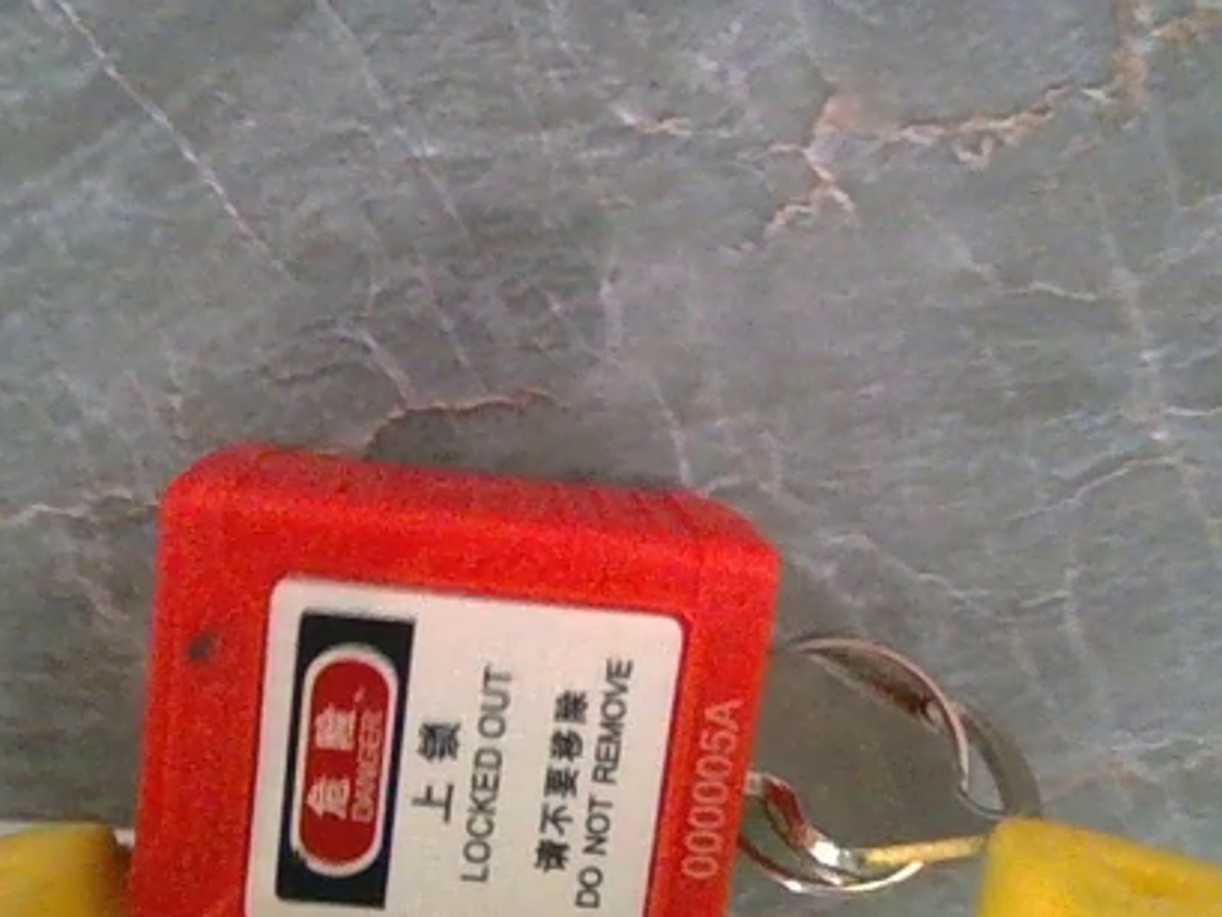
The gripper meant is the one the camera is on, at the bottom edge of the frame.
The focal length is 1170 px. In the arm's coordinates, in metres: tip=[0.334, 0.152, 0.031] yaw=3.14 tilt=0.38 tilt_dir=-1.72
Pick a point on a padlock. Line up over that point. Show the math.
Padlock: pixel (449, 766)
Where the gripper would land: (554, 880)
Error right in the picture ≈ -0.008 m
Error up in the picture ≈ 0.012 m
Picture right, in the arm's axes = (cos(yaw), sin(yaw)) = (cos(3.14), sin(3.14)) = (-1.000, 0.002)
Picture up, in the arm's axes = (-sin(yaw), cos(yaw)) = (-0.002, -1.000)
Move = error right × picture right + error up × picture up = -0.008 × (-1.000, 0.002) + 0.012 × (-0.002, -1.000) = (0.008, -0.012) m
New position = tip + move = (0.334, 0.152) + (0.008, -0.012) = (0.342, 0.140) m
Distance to move = √(0.008² + (-0.012)²) = 0.014 m
Lined up to begin with (within 0.02 m)? 0.014 < 0.02, so yes
